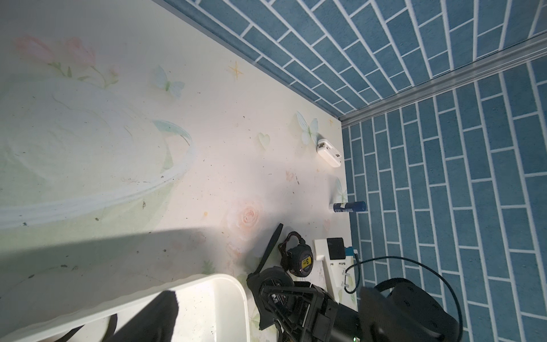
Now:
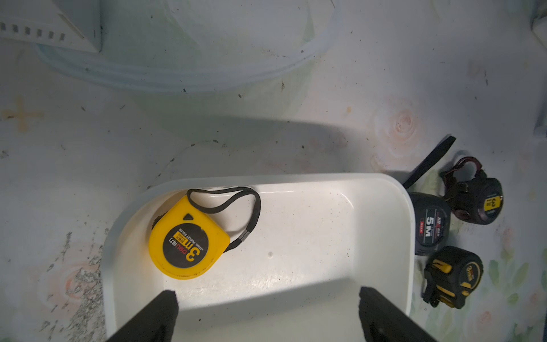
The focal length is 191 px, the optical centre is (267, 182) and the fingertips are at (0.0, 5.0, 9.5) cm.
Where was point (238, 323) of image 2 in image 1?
out of view
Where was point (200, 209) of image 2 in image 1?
out of view
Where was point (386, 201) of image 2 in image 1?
[230, 287]
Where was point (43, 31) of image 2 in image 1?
out of view
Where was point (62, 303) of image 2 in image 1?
out of view
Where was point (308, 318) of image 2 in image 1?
out of view
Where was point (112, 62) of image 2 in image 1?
out of view
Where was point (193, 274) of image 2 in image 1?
out of view
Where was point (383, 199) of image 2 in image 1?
[228, 289]
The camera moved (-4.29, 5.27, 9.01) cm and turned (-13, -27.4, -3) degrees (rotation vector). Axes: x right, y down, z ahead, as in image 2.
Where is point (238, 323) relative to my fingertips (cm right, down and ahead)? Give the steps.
Match in image 1: out of view, so can't triangulate
Depth by eye ≈ 20.0 cm
Right of the camera ≈ -3.0 cm
Down from the camera ≈ 13.7 cm
From the fingertips = (right, down, depth) - fingertips = (-3.0, 13.7, 20.0) - (0.0, 5.0, 9.5) = (-3.0, 8.7, 10.5) cm
Between the fingers? no
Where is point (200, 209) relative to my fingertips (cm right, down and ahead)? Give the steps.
Match in image 1: out of view, so can't triangulate
Depth by eye ≈ 15.7 cm
Right of the camera ≈ -5.5 cm
Down from the camera ≈ 2.0 cm
From the fingertips = (right, down, depth) - fingertips = (-5.5, 2.0, 15.7) - (0.0, 5.0, 9.5) = (-5.5, -3.0, 6.2) cm
Between the fingers? no
